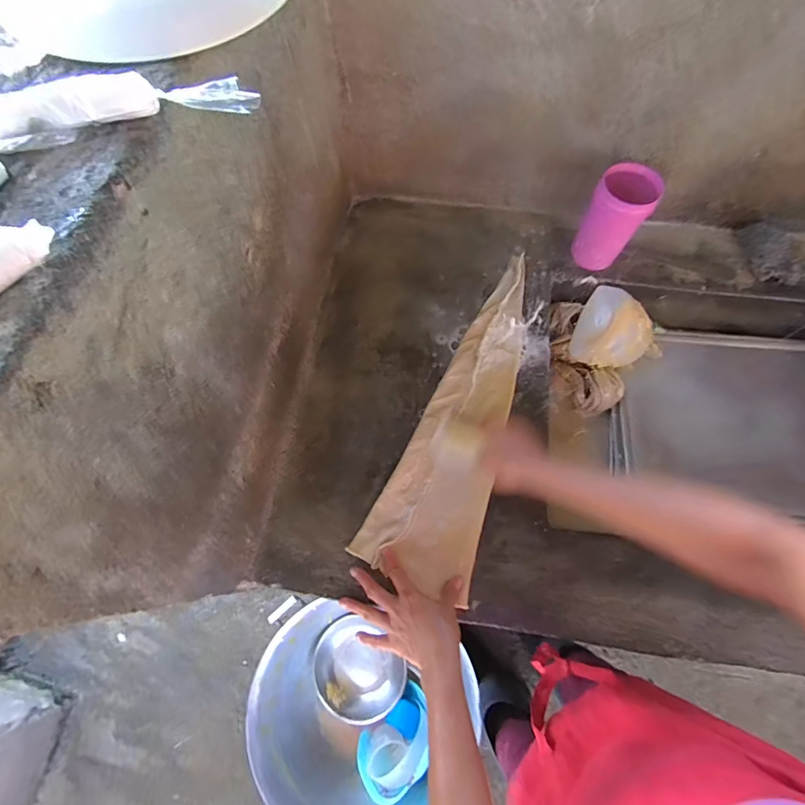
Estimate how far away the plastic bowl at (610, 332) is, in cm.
72.2
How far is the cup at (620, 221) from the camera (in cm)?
64.3
